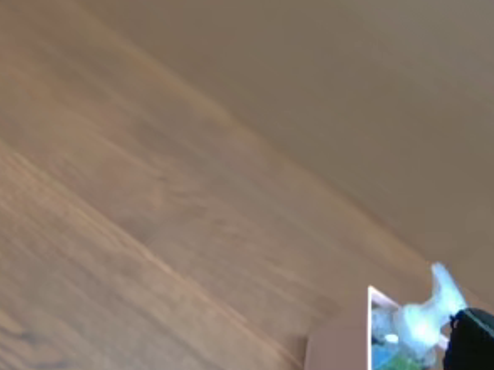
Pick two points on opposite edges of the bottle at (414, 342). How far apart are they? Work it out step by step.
Physical size ≈ 6.3 cm
Edge pixels: (391, 310), (431, 364)
Apparent size = √((431 - 391)² + (364 - 310)²) = 67 px
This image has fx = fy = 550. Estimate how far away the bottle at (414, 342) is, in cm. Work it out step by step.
Distance = focal length × physical size / apparent size = 550 × 6.3 / 67 = 51.7 cm
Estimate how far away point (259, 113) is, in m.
0.886
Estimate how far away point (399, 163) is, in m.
0.845
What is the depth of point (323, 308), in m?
0.665
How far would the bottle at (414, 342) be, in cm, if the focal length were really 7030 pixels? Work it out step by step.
Distance = focal length × physical size / apparent size = 7030 × 6.3 / 67 = 661.0 cm
